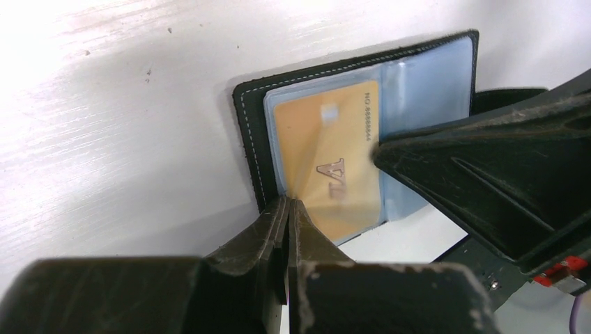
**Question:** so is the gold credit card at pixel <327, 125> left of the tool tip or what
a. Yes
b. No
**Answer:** b

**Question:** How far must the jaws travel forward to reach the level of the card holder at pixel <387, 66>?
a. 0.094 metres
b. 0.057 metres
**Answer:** b

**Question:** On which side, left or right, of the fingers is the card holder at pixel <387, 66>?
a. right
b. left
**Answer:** a

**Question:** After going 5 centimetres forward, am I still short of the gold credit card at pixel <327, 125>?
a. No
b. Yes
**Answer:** a

